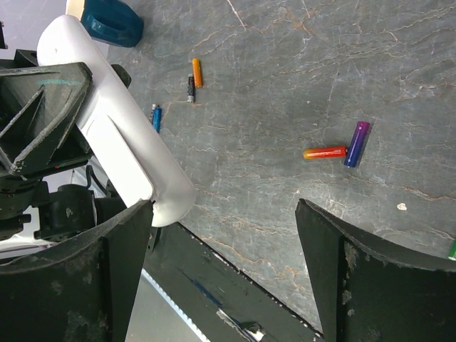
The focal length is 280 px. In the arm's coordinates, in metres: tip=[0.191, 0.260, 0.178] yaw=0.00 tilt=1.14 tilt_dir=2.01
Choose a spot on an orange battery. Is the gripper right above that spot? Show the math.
Orange battery: at (197, 67)
Where the gripper would land: (338, 199)
Error right in the picture ≈ -0.191 m
Error up in the picture ≈ 0.192 m
Picture right, in the arm's axes = (cos(yaw), sin(yaw)) = (cos(0.00), sin(0.00)) = (1.000, 0.000)
Picture up, in the arm's axes = (-sin(yaw), cos(yaw)) = (0.000, 1.000)
Move = error right × picture right + error up × picture up = -0.191 × (1.000, 0.000) + 0.192 × (0.000, 1.000) = (-0.191, 0.192) m
Goal = tip + move = (0.191, 0.260) + (-0.191, 0.192) = (0.000, 0.452) m
Distance to move = √((-0.191)² + 0.192²) = 0.271 m
Lined up (within 0.02 m)? 0.271 ≥ 0.02, so no
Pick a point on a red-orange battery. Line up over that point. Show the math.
Red-orange battery: at (338, 151)
Where the gripper would land: (338, 199)
Error right in the picture ≈ 0.006 m
Error up in the picture ≈ 0.045 m
Picture right, in the arm's axes = (cos(yaw), sin(yaw)) = (cos(0.00), sin(0.00)) = (1.000, 0.000)
Picture up, in the arm's axes = (-sin(yaw), cos(yaw)) = (0.000, 1.000)
Move = error right × picture right + error up × picture up = 0.006 × (1.000, 0.000) + 0.045 × (0.000, 1.000) = (0.006, 0.045) m
Goal = tip + move = (0.191, 0.260) + (0.006, 0.045) = (0.197, 0.305) m
Distance to move = √(0.006² + 0.045²) = 0.045 m
Lined up before moving (within 0.02 m)? 0.045 ≥ 0.02, so no
